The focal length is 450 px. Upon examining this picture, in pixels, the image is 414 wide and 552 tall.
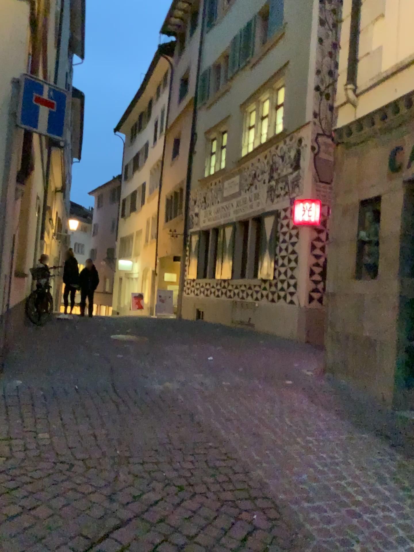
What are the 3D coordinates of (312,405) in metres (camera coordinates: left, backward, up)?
(-1.12, -4.77, -1.42)

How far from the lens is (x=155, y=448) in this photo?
11.0 ft

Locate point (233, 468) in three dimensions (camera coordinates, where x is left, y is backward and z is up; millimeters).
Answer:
(-188, -3184, -1391)

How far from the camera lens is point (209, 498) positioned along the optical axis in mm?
2732

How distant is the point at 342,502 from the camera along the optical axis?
114 inches

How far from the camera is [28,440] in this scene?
320 cm

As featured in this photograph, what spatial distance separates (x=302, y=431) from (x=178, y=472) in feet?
4.78

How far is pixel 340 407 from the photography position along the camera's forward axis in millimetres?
4734

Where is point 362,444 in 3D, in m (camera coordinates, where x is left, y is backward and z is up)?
(-1.33, -3.85, -1.48)

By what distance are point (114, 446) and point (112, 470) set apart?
37 cm

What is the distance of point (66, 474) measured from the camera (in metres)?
2.78

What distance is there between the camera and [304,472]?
325cm

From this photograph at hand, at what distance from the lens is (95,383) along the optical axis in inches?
187

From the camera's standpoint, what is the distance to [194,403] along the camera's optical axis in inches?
178
